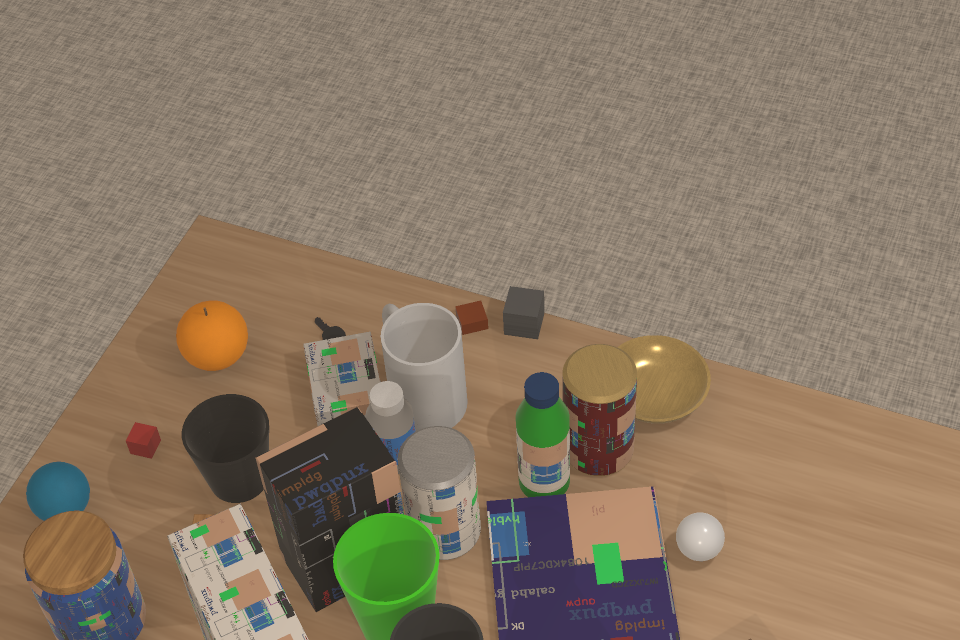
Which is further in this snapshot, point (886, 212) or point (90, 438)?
point (886, 212)

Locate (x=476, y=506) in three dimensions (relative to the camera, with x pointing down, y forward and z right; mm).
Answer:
(164, 1454, -3)

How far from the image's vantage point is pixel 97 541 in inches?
53.79

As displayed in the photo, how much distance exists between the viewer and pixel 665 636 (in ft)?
4.632

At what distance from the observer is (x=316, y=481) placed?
135.2cm

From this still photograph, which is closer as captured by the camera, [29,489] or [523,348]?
[29,489]

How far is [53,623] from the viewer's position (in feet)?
4.577

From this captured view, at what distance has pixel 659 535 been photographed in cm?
147.5

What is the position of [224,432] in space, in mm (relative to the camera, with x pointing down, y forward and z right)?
(105, 1541, -238)

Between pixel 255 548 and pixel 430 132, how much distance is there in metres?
1.675

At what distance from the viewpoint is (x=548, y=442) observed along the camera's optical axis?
144.5cm

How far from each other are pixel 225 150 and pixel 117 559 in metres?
1.546

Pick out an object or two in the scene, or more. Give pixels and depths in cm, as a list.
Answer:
- bowl (667, 378): 159.6 cm
- mug (424, 343): 157.8 cm

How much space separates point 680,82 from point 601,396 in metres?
1.548

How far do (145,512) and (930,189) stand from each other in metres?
1.619

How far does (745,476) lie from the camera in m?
1.526

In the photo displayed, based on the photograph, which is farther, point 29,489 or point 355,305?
point 355,305

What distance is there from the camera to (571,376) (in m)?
1.455
